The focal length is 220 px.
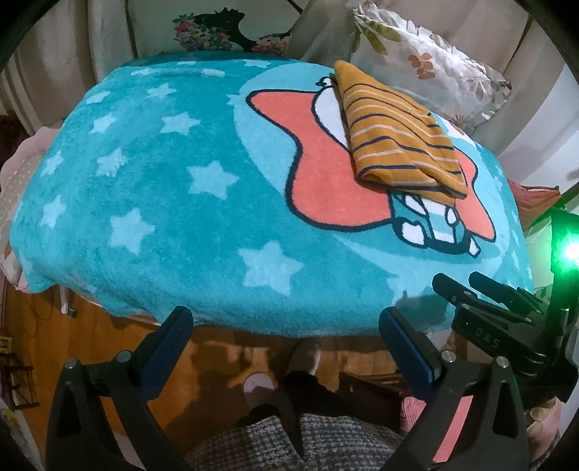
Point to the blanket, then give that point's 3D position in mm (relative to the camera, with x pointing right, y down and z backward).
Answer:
[163,199], at (-133, -46, -211)

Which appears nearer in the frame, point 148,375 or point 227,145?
point 148,375

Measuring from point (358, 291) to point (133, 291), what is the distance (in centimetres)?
22.8

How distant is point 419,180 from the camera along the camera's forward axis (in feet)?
0.819

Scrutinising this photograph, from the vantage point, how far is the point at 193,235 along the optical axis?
203 mm

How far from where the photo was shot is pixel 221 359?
79.3cm

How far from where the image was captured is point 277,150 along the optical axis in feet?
0.854

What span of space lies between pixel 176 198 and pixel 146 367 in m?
0.194

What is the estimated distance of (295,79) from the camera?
1.117 feet

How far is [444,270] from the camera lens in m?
0.239

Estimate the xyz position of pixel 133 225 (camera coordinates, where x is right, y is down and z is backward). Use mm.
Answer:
(-162, -17, -195)

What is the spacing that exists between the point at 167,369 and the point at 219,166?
0.719 ft

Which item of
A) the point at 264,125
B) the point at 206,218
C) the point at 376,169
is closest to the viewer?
the point at 206,218

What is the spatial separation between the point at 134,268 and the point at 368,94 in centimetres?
38.4

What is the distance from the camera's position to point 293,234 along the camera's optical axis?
8.74 inches

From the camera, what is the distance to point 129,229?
192mm

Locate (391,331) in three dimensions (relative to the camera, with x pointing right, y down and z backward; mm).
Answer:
(51, 43, -93)

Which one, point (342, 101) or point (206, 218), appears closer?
point (206, 218)

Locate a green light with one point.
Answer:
(572,250)
